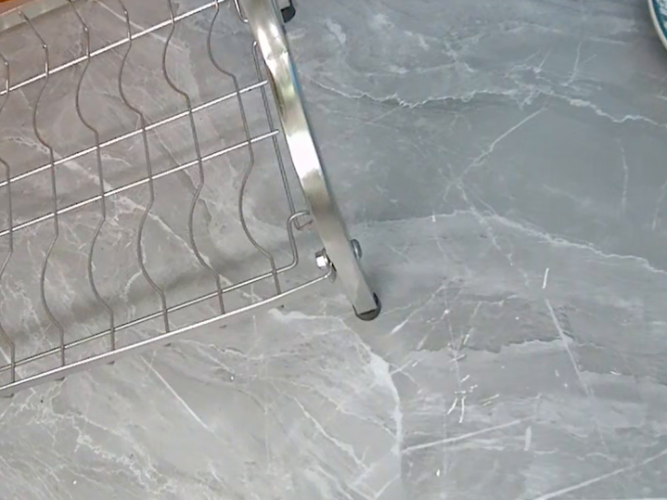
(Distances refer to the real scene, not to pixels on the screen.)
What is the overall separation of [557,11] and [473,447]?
270 mm

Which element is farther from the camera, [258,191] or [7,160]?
[7,160]

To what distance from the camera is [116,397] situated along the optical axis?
39.1cm

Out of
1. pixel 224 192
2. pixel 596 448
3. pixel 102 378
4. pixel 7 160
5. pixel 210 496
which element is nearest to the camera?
pixel 596 448

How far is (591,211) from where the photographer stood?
37.9 cm

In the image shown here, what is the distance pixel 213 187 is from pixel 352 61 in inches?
5.11

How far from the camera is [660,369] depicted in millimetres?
346

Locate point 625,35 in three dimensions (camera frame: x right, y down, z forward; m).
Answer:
(0.181, -0.128, 0.414)

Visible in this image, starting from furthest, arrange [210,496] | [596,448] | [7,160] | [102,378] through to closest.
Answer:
[7,160] > [102,378] > [210,496] > [596,448]

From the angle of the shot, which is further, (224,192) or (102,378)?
(224,192)

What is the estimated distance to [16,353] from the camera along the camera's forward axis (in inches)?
16.31

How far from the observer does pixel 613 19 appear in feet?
1.376

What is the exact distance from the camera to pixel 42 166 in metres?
0.465

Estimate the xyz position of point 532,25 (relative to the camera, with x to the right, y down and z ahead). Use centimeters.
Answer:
(12.9, -14.1, 42.9)

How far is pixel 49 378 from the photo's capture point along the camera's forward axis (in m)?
0.313

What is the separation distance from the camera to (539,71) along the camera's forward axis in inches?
16.40

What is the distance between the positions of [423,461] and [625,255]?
0.155m

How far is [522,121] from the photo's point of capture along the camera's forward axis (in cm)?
40.6

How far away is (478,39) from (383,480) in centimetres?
27.4

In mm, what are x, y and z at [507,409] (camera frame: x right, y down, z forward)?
(90, 79, 351)

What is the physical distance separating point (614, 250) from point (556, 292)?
0.129ft

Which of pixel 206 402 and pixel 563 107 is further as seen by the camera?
pixel 563 107

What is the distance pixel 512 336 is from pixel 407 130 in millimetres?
141
